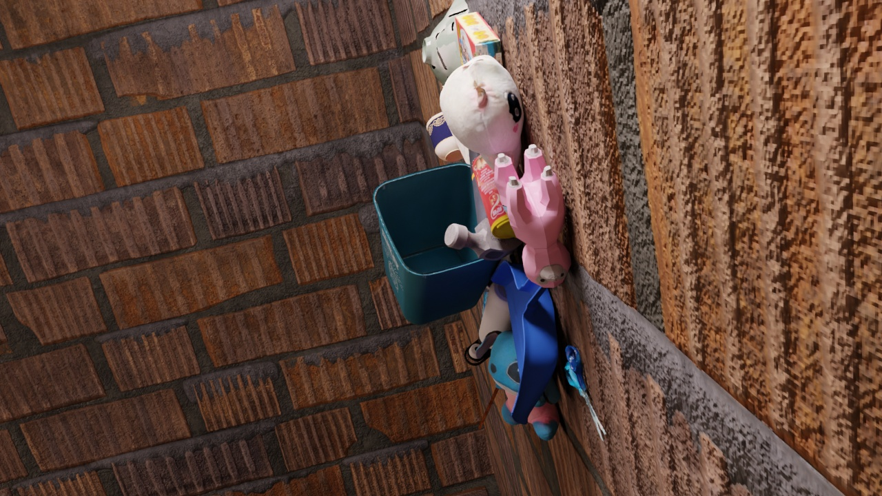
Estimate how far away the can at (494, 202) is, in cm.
92.8
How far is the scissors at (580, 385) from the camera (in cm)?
82.7
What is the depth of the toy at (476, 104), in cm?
84.2
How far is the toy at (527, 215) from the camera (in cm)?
76.5
